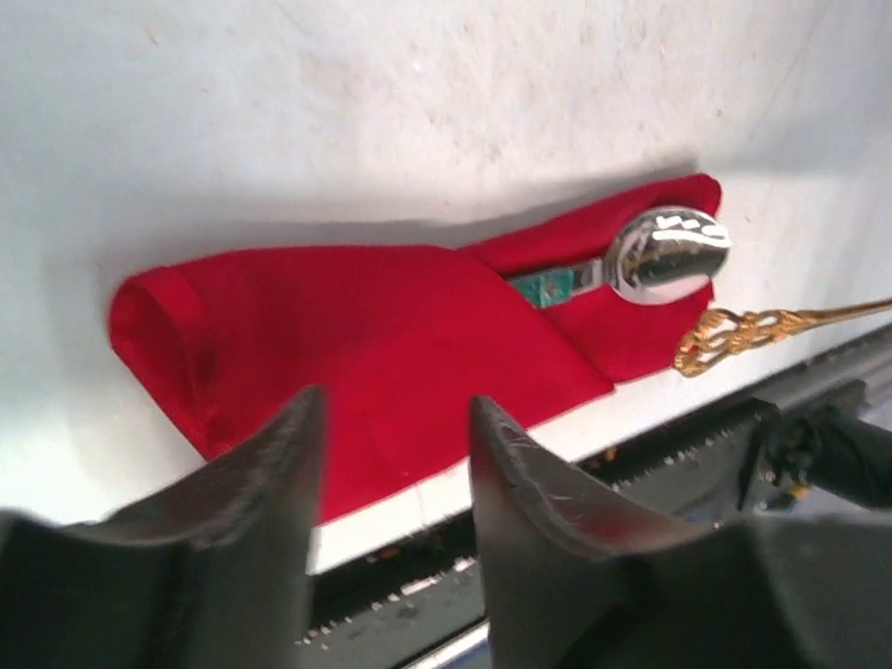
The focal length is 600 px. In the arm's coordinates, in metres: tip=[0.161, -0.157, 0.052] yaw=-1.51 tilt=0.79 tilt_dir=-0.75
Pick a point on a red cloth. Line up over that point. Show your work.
Red cloth: at (397, 324)
Spot straight below the gripper: (349, 377)
Gap right in the image ≈ 0.018 m
Gap up in the image ≈ 0.012 m
Image right, in the arm's axes = (cos(yaw), sin(yaw)) = (cos(-1.51), sin(-1.51)) = (0.061, -0.998)
Image up, in the arm's axes = (-sin(yaw), cos(yaw)) = (0.998, 0.061)
Move = gap right · image right + gap up · image up = 0.018 · (0.061, -0.998) + 0.012 · (0.998, 0.061) = (0.013, -0.017) m
Target = tip + move = (0.161, -0.157) + (0.013, -0.017) = (0.174, -0.174) m
Length of the move = √(0.013² + (-0.017)²) = 0.021 m
Lined up before moving (within 0.02 m)? 0.021 ≥ 0.02, so no
